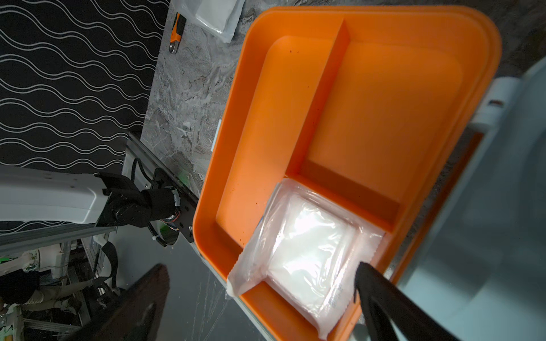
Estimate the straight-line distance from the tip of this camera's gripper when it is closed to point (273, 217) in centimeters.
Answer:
6.4

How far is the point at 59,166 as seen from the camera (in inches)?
20.01

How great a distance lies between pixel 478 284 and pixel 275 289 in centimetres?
13.4

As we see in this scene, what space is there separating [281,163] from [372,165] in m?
0.071

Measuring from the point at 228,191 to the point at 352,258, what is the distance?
0.132 meters

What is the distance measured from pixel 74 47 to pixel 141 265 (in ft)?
1.733

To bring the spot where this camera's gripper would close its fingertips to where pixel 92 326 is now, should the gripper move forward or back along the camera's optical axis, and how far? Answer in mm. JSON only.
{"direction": "back", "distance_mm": 35}

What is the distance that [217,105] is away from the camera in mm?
368

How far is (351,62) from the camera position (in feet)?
0.451

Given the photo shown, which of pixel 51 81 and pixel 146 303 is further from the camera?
pixel 51 81

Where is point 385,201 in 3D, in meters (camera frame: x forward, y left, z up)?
(0.128, -0.081, -0.021)

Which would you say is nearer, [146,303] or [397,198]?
[146,303]

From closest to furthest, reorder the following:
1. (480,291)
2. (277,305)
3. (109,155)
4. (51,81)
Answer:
(480,291), (277,305), (51,81), (109,155)

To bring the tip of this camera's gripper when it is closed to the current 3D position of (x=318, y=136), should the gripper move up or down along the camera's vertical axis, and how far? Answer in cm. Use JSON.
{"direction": "up", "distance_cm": 7.3}

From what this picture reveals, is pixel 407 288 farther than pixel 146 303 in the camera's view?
Yes

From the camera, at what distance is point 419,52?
11.5 cm

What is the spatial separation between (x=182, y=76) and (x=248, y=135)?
335 mm

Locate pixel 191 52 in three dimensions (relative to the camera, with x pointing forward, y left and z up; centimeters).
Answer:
(41.5, 15.8, 23.2)

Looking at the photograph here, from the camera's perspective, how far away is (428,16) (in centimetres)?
9.8

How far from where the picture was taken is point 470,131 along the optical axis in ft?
0.322

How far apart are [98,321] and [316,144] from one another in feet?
0.480

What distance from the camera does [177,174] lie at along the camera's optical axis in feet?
1.449

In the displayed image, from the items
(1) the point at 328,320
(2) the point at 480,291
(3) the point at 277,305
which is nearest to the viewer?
(2) the point at 480,291

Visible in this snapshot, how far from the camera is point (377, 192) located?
13.1 cm

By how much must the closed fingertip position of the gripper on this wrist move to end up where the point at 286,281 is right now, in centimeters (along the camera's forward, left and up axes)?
(6.8, -1.8, -4.1)

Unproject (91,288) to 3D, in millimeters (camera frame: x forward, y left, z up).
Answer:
(636, 578, -380)

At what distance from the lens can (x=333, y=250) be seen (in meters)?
0.144
